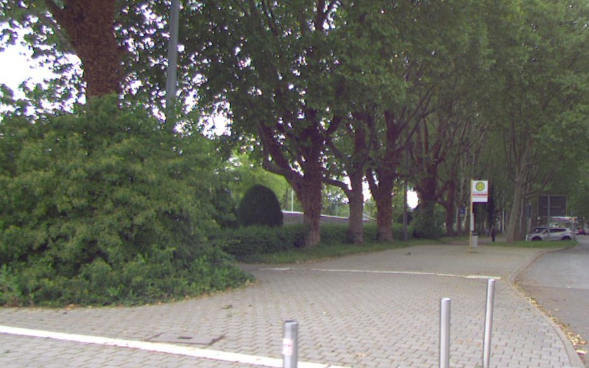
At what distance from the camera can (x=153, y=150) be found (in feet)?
42.3

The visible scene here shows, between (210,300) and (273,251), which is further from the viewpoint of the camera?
(273,251)

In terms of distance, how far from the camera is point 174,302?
10.7m

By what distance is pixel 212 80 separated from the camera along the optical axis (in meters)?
23.1

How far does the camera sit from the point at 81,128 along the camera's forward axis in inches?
478

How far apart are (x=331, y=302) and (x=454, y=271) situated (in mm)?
8745

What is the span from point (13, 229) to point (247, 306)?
384cm

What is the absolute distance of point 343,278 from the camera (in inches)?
603

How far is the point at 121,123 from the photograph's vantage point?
12430 millimetres

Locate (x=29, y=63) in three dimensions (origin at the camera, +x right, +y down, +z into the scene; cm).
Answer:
(-978, -425, 2488)

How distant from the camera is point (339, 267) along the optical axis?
19.6 meters

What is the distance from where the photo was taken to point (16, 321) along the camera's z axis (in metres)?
8.64

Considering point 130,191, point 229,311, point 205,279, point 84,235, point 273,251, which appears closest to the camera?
point 229,311

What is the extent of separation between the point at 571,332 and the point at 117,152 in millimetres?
7641

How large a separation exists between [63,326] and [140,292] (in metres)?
2.42

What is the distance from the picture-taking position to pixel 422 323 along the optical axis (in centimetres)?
893

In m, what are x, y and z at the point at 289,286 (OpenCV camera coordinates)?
(-0.11, 2.00, 13.40)

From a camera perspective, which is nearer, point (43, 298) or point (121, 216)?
point (43, 298)

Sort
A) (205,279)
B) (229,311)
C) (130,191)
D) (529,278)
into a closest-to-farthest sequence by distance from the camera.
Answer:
(229,311)
(130,191)
(205,279)
(529,278)

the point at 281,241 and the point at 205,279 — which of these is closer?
the point at 205,279

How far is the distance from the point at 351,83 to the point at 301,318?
43.1ft

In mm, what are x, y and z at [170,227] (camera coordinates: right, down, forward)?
(-2319, 794, 12524)

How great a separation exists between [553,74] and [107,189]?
4022 centimetres
